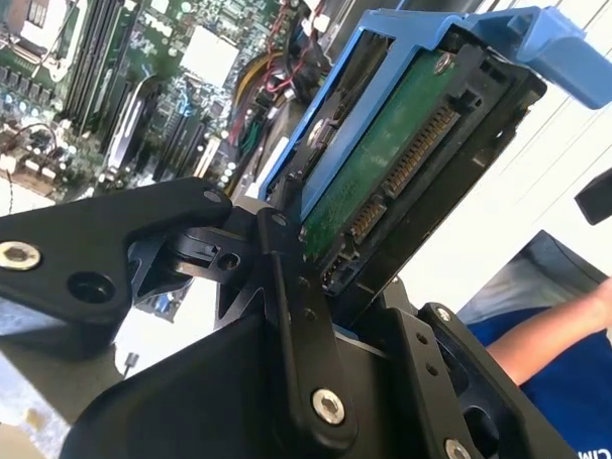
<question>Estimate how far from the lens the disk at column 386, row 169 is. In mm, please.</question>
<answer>103 mm</answer>
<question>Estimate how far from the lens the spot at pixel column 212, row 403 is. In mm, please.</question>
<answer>65 mm</answer>
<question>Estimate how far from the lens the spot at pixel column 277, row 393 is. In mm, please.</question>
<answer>68 mm</answer>
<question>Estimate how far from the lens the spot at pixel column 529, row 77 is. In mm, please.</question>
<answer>85 mm</answer>
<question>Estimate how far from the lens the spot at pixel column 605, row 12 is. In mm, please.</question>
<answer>403 mm</answer>
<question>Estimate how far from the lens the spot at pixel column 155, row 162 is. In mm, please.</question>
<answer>456 mm</answer>
